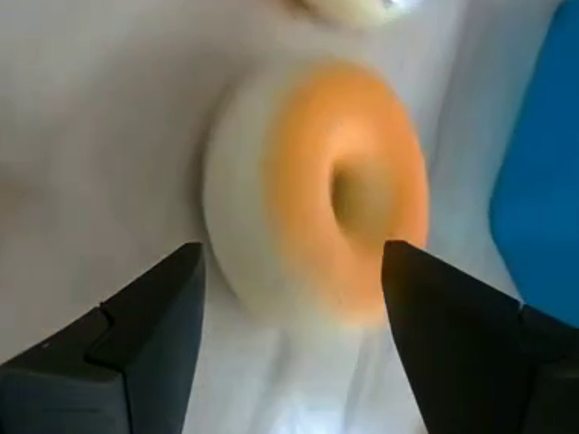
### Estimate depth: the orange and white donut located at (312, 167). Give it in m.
0.127 m

